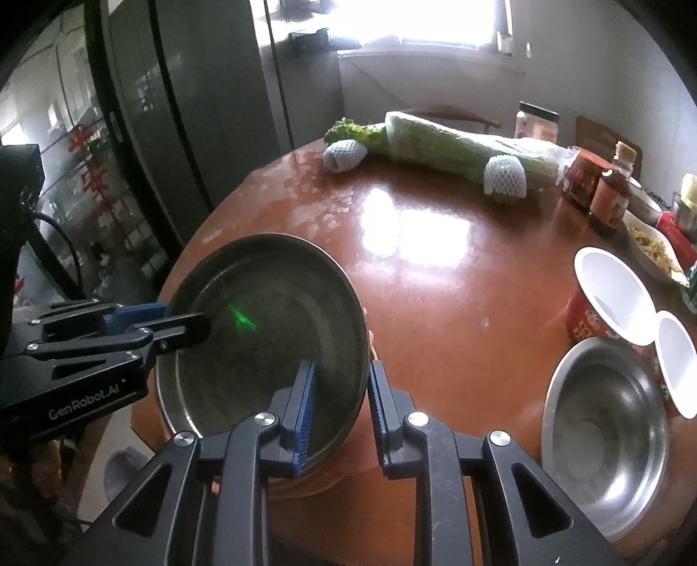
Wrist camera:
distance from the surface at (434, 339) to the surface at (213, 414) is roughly 16.1 cm
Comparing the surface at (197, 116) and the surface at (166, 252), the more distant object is the surface at (166, 252).
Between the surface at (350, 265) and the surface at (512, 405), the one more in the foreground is the surface at (512, 405).
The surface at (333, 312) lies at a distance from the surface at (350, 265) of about 12.1 cm.
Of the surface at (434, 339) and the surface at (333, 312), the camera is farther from the surface at (434, 339).
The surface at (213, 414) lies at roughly 13.5 cm from the camera.
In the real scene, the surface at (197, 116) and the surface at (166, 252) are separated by 111.6 cm, point to point.
